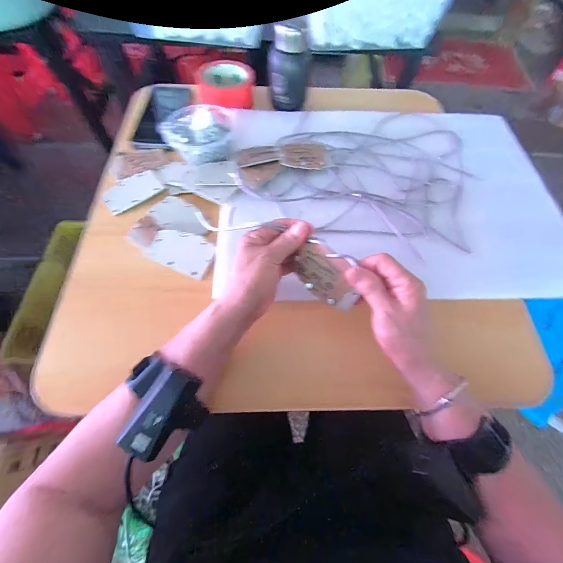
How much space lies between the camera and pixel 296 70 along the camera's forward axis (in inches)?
19.45

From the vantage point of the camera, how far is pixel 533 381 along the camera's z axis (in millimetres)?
351

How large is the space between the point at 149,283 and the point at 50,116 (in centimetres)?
130.4

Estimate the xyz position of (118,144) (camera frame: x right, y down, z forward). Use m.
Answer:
(-0.275, -0.230, 0.472)

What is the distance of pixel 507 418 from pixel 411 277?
62.2cm

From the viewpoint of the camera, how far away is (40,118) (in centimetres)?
128.5

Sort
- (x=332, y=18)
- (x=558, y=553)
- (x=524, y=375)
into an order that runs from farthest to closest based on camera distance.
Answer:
(x=332, y=18) → (x=524, y=375) → (x=558, y=553)

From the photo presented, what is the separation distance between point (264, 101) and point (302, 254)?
1.246 feet

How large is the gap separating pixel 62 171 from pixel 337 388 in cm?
165.8

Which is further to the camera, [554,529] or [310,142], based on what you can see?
[310,142]

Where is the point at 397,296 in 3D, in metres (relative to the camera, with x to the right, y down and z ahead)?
(0.111, 0.014, 0.268)

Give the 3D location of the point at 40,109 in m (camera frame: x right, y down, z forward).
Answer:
(-1.087, -0.777, 1.266)

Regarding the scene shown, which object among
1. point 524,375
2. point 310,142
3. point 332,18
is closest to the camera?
point 524,375

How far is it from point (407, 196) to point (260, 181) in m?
0.225

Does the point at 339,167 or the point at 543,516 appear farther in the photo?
the point at 339,167

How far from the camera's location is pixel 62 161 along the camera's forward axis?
1334 mm

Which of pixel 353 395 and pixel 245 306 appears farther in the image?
pixel 353 395

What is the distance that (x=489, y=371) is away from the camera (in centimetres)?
38.7

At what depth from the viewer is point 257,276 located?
0.283 metres

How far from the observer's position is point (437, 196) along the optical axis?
43.0 centimetres

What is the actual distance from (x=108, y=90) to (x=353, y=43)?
2.285 ft

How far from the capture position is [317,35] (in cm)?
55.6

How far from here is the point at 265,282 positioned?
291 millimetres
